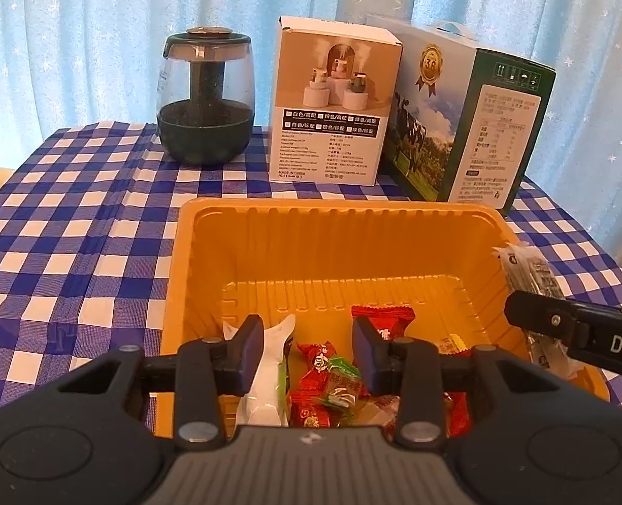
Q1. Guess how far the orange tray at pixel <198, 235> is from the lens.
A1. roughly 263 millimetres

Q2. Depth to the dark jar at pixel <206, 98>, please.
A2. roughly 422 millimetres

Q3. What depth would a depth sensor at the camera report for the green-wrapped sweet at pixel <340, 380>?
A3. roughly 234 millimetres

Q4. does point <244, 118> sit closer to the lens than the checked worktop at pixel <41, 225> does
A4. no

